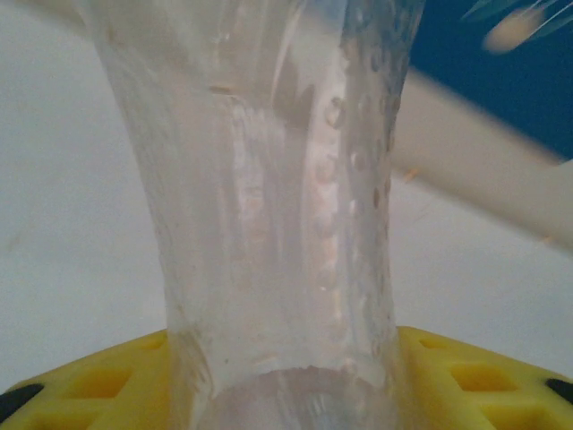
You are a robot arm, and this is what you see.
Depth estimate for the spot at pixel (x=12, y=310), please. about 26.4 centimeters
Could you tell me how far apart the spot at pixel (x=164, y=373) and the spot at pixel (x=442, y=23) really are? about 37.8 centimeters
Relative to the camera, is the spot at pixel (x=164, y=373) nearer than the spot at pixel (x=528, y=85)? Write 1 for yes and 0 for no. 1
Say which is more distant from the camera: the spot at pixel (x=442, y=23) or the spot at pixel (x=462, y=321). the spot at pixel (x=462, y=321)
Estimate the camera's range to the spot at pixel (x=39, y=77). about 33.3 centimeters
